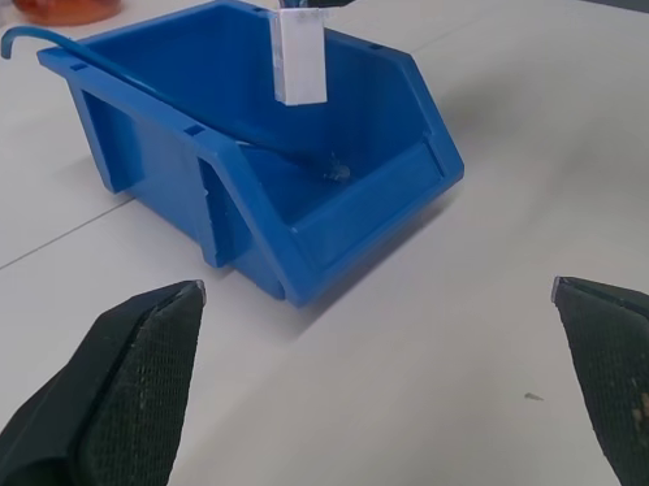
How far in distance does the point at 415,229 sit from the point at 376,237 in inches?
2.07

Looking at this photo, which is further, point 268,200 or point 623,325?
point 268,200

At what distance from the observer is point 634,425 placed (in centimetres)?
7.4

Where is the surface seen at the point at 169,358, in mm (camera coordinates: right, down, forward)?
(-25, 19, 83)

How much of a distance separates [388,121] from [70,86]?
0.15m

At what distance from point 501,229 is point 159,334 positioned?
0.22m

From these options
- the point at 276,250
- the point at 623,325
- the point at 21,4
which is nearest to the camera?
the point at 623,325

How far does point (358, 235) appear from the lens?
0.704 ft

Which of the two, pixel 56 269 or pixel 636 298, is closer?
pixel 636 298

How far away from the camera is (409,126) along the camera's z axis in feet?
0.83

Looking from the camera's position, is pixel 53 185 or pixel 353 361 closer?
pixel 353 361

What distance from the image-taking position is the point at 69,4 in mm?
533

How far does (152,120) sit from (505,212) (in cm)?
18.3

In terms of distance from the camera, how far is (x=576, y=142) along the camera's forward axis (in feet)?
1.08

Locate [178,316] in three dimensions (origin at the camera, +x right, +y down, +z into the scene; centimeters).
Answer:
(-2.5, 1.3, 8.9)

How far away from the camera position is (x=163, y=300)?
3.37 inches

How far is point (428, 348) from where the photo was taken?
20.9cm

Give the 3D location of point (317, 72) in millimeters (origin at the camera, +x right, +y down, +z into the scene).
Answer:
(-3, -73, 221)

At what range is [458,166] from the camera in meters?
0.26

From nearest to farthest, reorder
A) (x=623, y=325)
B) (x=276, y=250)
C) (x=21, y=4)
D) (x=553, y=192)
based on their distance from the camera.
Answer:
1. (x=623, y=325)
2. (x=276, y=250)
3. (x=553, y=192)
4. (x=21, y=4)

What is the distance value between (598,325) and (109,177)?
248 millimetres

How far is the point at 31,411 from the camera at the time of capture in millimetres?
62

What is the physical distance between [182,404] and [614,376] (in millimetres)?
71
